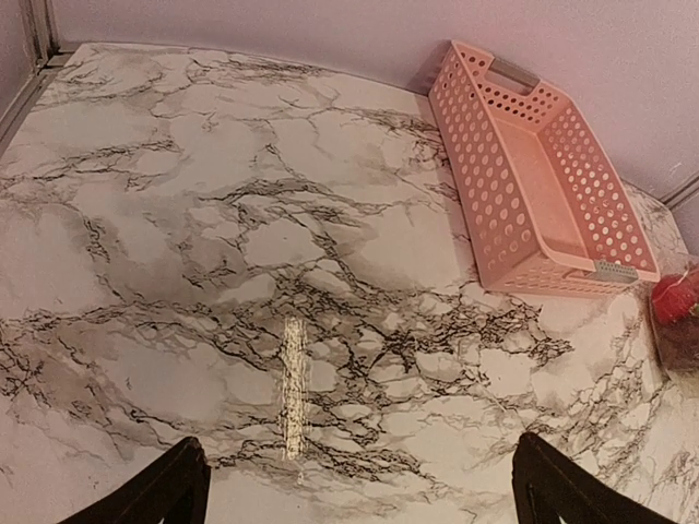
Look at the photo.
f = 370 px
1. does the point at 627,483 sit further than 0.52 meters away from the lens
No
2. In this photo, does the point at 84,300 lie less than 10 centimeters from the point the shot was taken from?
No
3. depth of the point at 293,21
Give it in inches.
13.7 inches
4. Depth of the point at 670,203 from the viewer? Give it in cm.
64.4 centimeters
